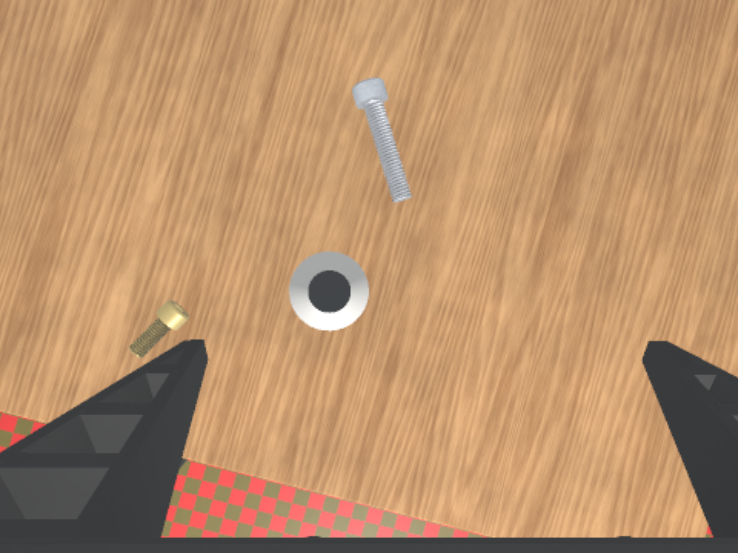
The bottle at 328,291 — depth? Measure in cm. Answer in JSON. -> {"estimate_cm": 39.5}
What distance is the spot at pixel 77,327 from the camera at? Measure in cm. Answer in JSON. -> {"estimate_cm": 51.8}
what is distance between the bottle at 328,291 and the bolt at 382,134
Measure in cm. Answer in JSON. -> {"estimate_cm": 19.0}
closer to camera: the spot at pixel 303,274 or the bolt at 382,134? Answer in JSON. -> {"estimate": "spot at pixel 303,274"}
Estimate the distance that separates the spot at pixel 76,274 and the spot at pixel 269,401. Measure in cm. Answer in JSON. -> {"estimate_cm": 21.1}
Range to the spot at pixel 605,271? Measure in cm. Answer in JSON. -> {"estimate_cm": 55.6}
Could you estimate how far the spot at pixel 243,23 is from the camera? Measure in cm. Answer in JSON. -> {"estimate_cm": 53.3}
